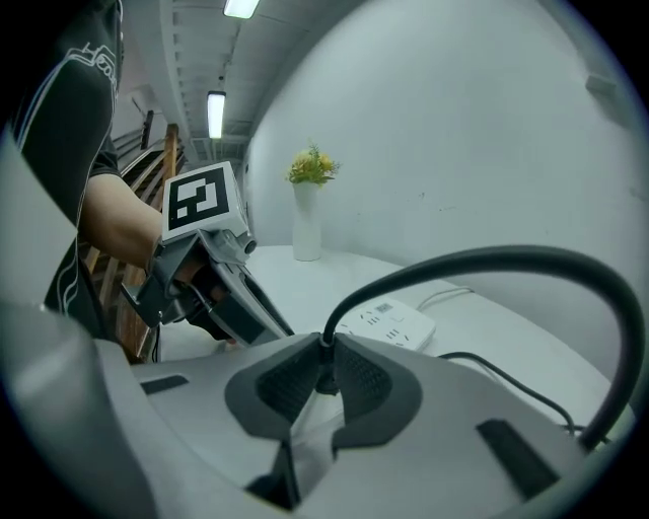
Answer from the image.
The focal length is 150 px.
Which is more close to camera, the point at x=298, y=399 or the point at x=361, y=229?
point at x=298, y=399

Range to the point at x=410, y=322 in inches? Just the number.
6.7

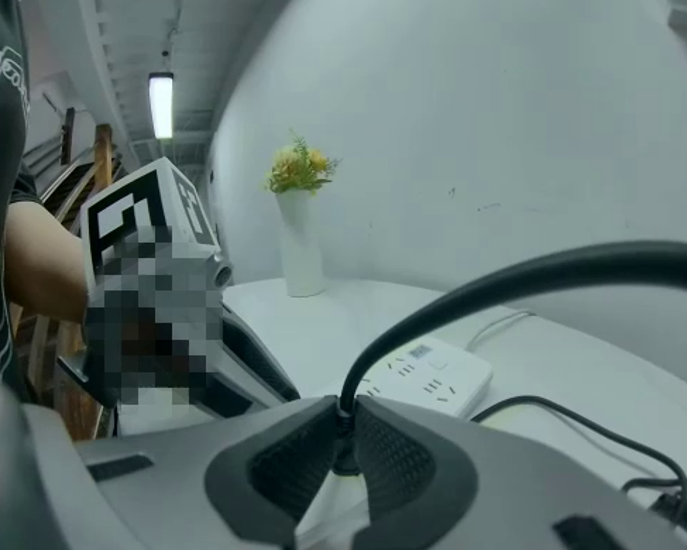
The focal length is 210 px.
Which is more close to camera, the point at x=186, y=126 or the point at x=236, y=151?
point at x=236, y=151

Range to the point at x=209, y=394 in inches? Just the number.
3.8

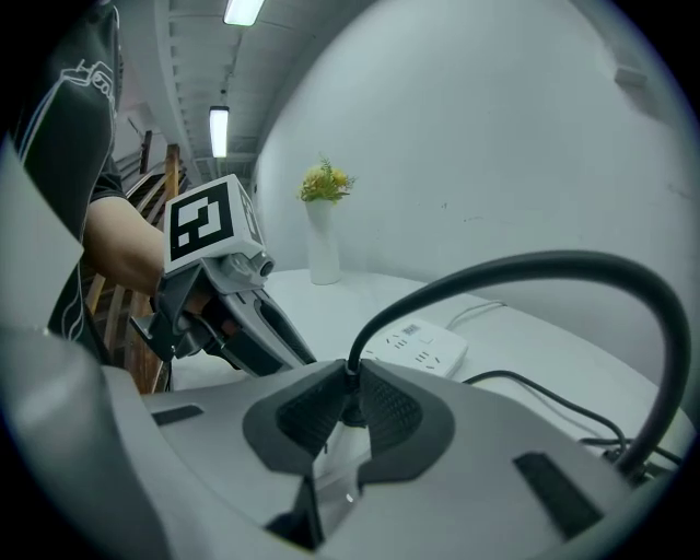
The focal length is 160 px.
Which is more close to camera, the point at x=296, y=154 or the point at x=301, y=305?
point at x=301, y=305

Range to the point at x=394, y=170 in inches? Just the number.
18.8

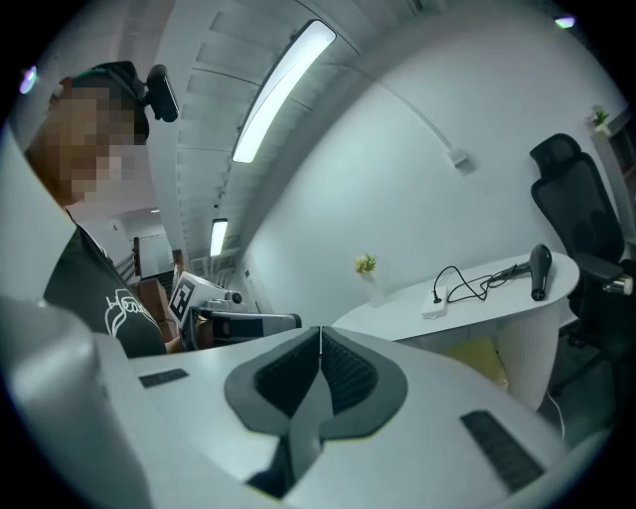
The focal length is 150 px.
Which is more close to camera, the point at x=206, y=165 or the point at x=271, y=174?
point at x=206, y=165

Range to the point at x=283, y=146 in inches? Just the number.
64.1

